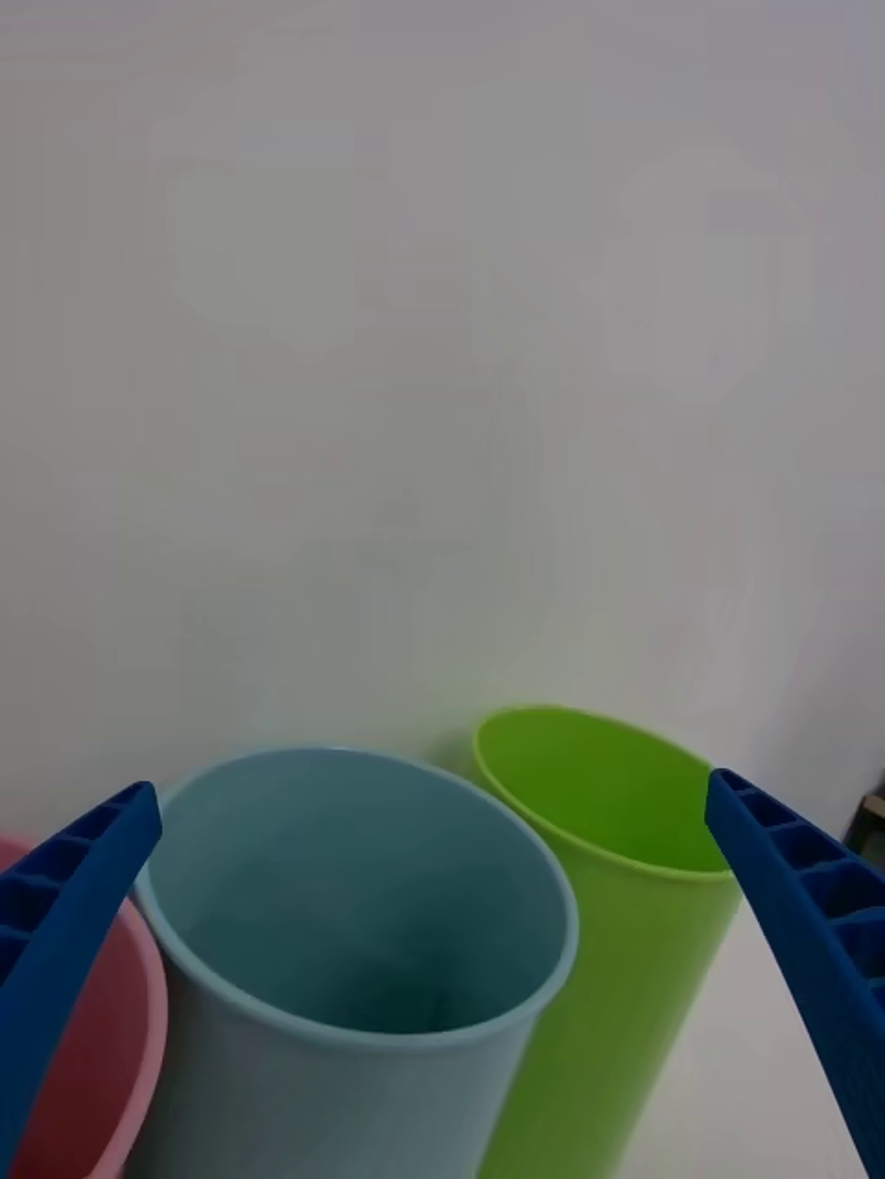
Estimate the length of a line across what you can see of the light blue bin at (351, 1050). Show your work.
Real size ≈ 12.9 cm
Opposite edges: (169, 963), (569, 970)
Apparent size = √((569 − 169)² + (970 − 963)²) = 400 px
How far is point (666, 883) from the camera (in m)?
0.320
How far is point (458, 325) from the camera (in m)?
0.333
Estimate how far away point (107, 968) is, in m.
0.215
